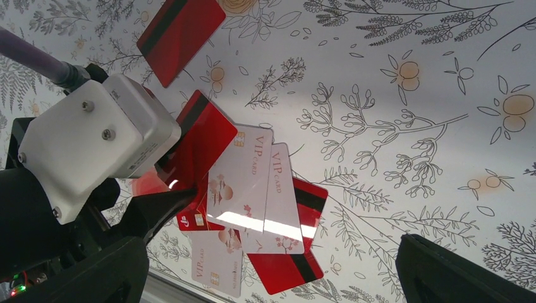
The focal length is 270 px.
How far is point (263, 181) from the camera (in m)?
0.212
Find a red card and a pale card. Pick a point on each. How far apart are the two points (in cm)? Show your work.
Red card: at (188, 19), depth ≈ 22.1 cm
Pale card: at (239, 170), depth ≈ 22.0 cm
Difference in the image plane ≈ 13.1 cm
Depth difference = 22.1 − 22.0 = 0.1 cm
Distance = √(difference in the image plane² + depth difference²) = √(13.1² + 0.1²) = 13.1 cm
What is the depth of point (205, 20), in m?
0.215
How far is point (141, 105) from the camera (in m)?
0.130
